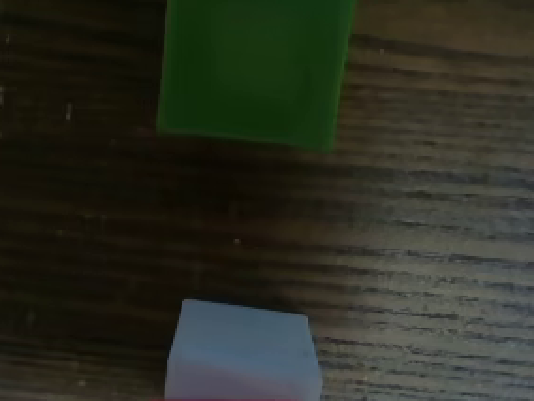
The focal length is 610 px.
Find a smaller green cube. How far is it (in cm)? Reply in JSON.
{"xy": [258, 19], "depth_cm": 8.3}
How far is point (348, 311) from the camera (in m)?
0.123
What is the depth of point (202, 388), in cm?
10.5
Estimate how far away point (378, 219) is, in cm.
11.7
